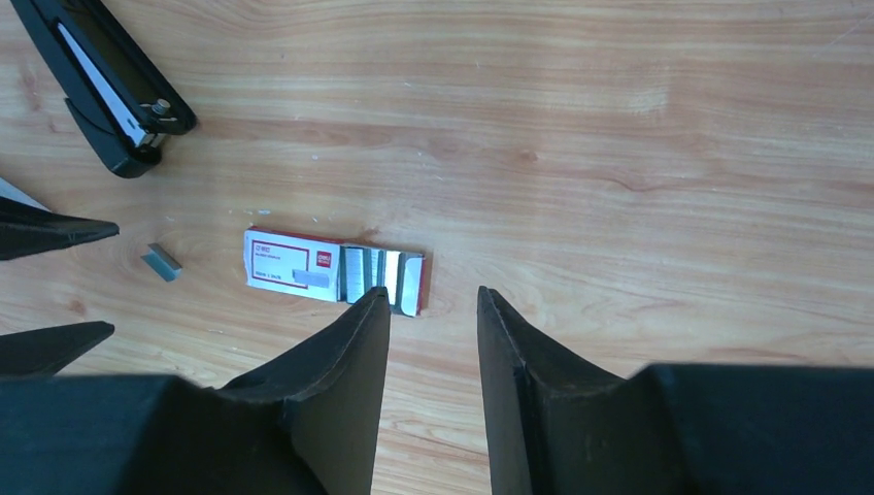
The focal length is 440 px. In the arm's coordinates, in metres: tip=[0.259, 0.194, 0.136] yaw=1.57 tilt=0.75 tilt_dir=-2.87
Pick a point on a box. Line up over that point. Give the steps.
Box: at (301, 265)
Spot straight below the gripper: (475, 243)
Error right in the image ≈ -0.111 m
Error up in the image ≈ -0.016 m
Image right, in the arm's axes = (cos(yaw), sin(yaw)) = (cos(1.57), sin(1.57)) = (0.001, 1.000)
Image up, in the arm's axes = (-sin(yaw), cos(yaw)) = (-1.000, 0.001)
Move = error right × image right + error up × image up = -0.111 × (0.001, 1.000) + (-0.016) × (-1.000, 0.001) = (0.016, -0.111) m
Goal = tip + move = (0.259, 0.194) + (0.016, -0.111) = (0.275, 0.083) m
Distance to move = √(0.016² + (-0.111)²) = 0.112 m
Lined up already (within 0.02 m)? 0.112 ≥ 0.02, so no
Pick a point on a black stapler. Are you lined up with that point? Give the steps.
Black stapler: at (129, 108)
Spot straight below the gripper: (475, 243)
Error right in the image ≈ -0.220 m
Error up in the image ≈ 0.085 m
Image right, in the arm's axes = (cos(yaw), sin(yaw)) = (cos(1.57), sin(1.57)) = (0.001, 1.000)
Image up, in the arm's axes = (-sin(yaw), cos(yaw)) = (-1.000, 0.001)
Move = error right × image right + error up × image up = -0.220 × (0.001, 1.000) + 0.085 × (-1.000, 0.001) = (-0.085, -0.220) m
Goal = tip + move = (0.259, 0.194) + (-0.085, -0.220) = (0.174, -0.026) m
Distance to move = √((-0.085)² + (-0.220)²) = 0.236 m
Lined up (within 0.02 m)? 0.236 ≥ 0.02, so no
